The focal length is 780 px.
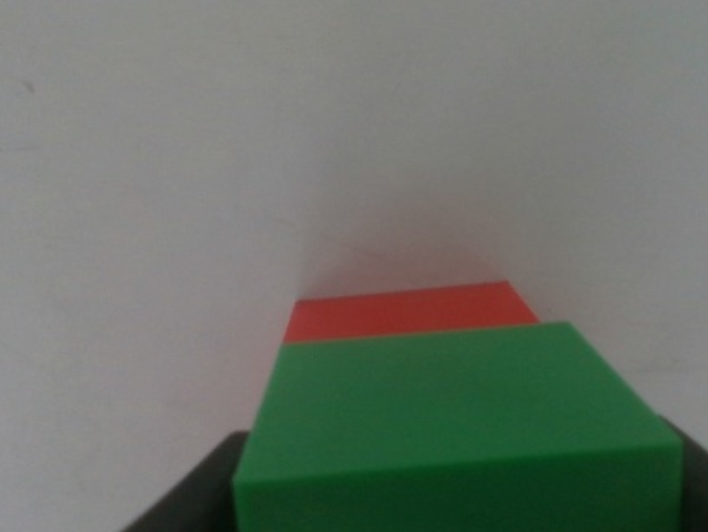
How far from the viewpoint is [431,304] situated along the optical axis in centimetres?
17.0

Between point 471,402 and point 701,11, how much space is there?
0.114 meters

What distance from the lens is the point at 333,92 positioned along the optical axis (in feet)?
0.570

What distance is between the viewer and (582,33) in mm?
170

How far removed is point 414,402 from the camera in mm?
110

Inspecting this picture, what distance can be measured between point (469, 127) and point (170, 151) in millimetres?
66

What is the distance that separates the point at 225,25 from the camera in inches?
6.78

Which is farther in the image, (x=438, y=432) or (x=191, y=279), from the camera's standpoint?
(x=191, y=279)

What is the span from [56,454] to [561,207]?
5.12 inches

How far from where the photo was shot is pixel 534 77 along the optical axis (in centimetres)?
17.2

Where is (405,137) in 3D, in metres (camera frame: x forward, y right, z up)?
(0.175, 0.012, 0.028)

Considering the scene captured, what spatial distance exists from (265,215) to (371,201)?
0.024 m

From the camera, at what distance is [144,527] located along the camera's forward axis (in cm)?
9.0

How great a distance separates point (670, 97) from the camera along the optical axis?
0.171m

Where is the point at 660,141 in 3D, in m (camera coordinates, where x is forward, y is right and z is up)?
(0.173, 0.069, 0.028)

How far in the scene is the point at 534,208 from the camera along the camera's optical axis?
0.176m

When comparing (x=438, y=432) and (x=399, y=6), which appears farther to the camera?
(x=399, y=6)

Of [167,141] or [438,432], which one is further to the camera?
[167,141]

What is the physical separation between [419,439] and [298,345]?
0.046m

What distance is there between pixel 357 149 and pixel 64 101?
0.062 meters

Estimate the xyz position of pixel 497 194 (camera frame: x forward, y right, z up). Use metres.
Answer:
(0.176, 0.033, 0.016)
